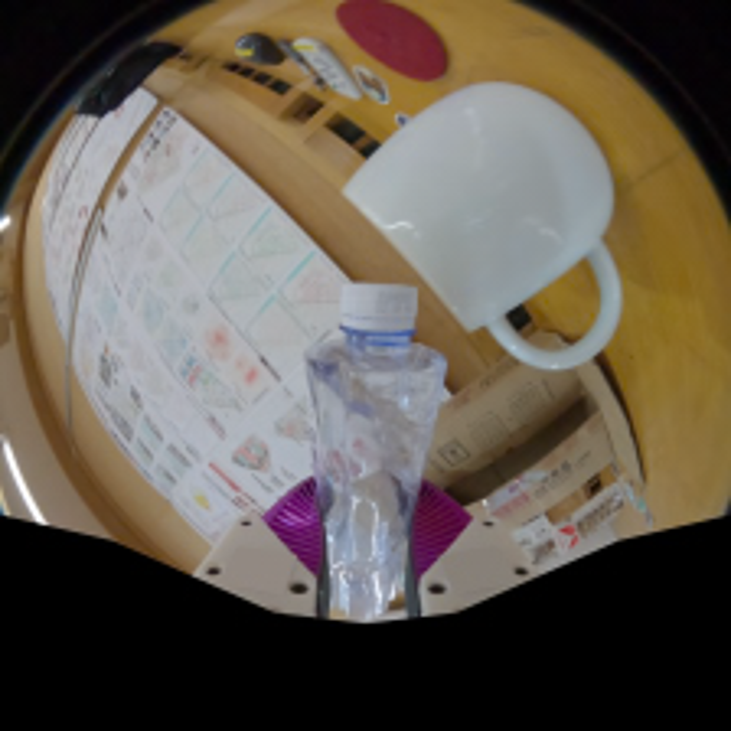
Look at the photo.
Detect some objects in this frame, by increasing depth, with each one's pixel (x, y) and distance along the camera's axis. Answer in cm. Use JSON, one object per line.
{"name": "white mug", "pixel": [494, 190], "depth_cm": 7.0}
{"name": "cardboard box", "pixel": [520, 442], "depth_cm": 35.7}
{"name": "white printed poster", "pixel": [200, 305], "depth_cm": 52.3}

